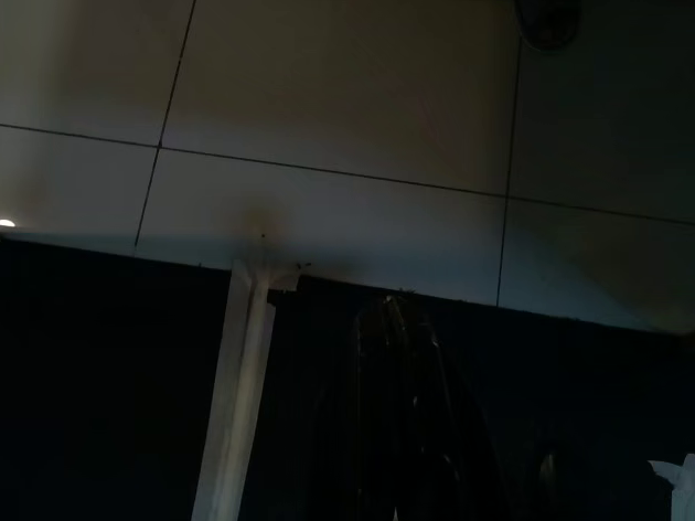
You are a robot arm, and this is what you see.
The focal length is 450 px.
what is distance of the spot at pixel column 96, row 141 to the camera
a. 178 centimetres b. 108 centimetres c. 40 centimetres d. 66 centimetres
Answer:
d
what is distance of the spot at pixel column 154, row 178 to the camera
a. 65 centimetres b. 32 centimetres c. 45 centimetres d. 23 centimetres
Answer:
a
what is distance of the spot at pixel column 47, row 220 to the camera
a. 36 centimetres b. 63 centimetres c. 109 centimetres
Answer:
b
